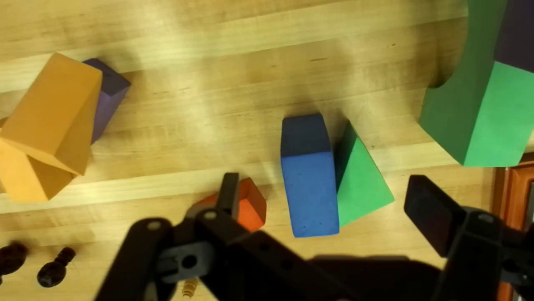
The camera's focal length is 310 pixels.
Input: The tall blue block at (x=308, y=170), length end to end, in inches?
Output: 4.0 in
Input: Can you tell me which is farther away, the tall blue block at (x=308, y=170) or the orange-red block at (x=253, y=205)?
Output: The orange-red block
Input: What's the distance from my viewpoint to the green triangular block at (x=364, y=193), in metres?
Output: 0.266 m
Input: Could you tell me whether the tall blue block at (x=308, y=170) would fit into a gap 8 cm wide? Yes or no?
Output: Yes
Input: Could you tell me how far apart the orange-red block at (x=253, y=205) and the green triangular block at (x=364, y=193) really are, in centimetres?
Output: 9.9 cm
